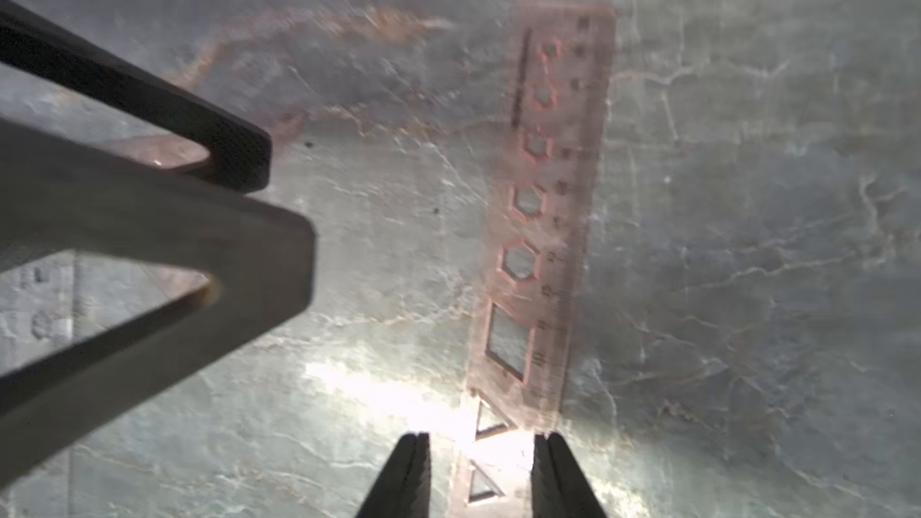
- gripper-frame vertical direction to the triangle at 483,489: down
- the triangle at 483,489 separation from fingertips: 5.9 centimetres
